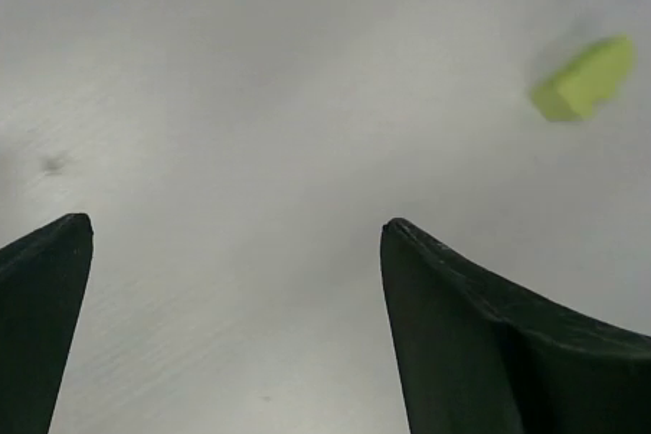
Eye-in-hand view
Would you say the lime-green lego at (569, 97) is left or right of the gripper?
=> My answer: right.
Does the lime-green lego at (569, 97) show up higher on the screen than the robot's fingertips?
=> Yes.
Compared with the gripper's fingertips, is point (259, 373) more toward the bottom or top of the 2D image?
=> Point (259, 373) is closer to the bottom edge than the gripper's fingertips.
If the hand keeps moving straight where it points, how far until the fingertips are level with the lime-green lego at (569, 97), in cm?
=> 13.9 cm.
